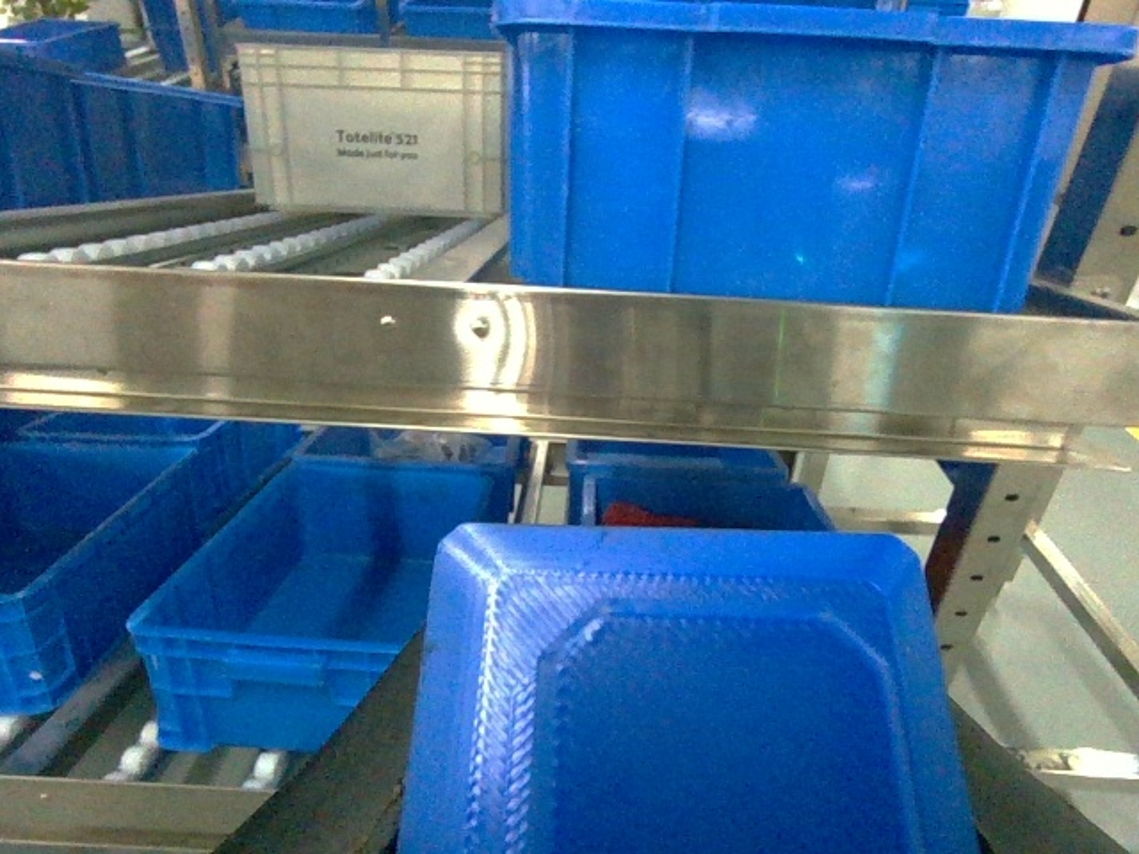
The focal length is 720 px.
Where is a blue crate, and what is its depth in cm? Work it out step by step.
Position in the image: (678, 692)
Edges: (420, 689), (944, 689)
Apparent size = 944 - 420 = 524 px
Actual size ~ 4.8 cm
Depth = focal length * actual size / apparent size = 720 * 4.8 / 524 = 6.6 cm
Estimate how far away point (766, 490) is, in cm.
110.0
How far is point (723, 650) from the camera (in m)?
0.064
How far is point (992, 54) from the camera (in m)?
0.385
